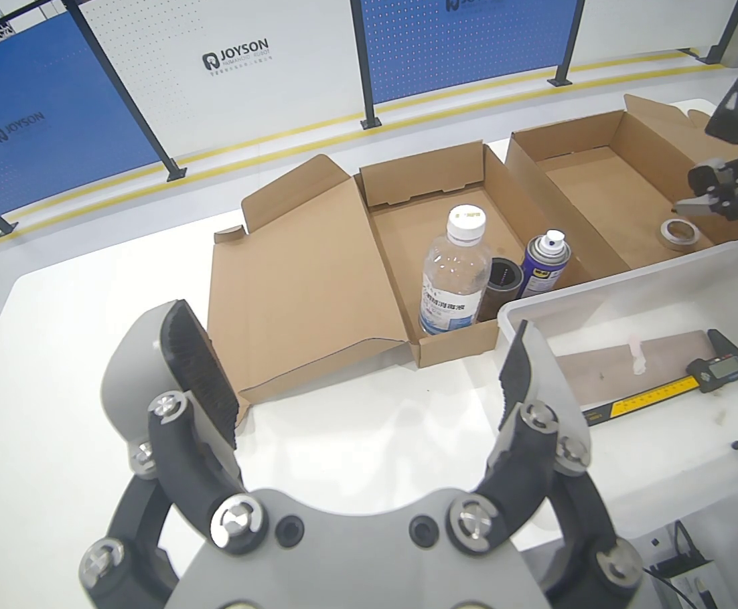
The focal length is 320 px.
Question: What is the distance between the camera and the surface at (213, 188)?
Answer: The camera is 213.3 cm from the surface at (213, 188).

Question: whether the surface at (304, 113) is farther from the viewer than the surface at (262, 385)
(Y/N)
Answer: Y.

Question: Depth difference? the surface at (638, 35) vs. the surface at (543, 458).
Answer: The gap is 210.5 cm.

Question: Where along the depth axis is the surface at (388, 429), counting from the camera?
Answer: Somewhere near 35.4 cm.

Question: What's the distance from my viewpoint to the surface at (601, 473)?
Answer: Maybe 30.7 cm.

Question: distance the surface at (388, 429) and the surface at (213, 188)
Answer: Approximately 228.4 cm.

